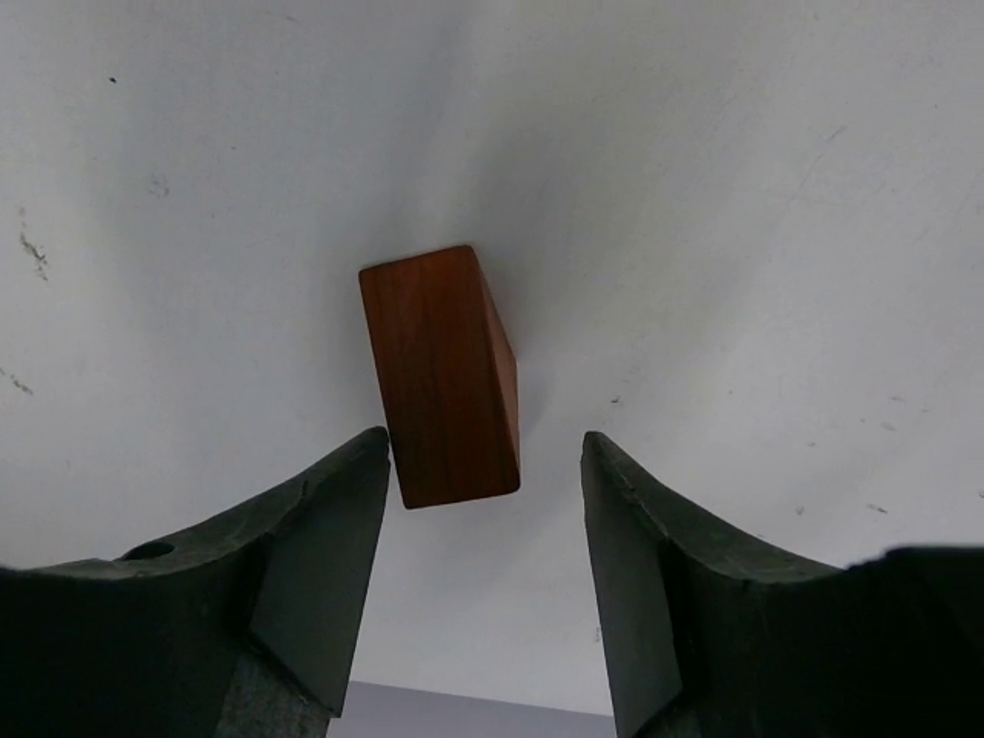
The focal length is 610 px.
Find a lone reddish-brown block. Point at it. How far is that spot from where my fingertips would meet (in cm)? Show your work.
Where the fingertips would meet: pixel (482, 441), depth ≈ 14.9 cm
Lone reddish-brown block: pixel (443, 377), depth ≈ 14.3 cm
Forward = object depth - fingertip depth = 14.3 - 14.9 = -0.6 cm
Right of the fingertips ≈ -0.9 cm
Down from the fingertips ≈ -1.6 cm
Straight-line distance = √(forward² + right² + down²) = √((-0.6)² + (-0.9)² + (-1.6)²) = 1.9 cm
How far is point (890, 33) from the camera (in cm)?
11.0
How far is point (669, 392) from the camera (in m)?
0.18
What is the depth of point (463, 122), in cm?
12.3
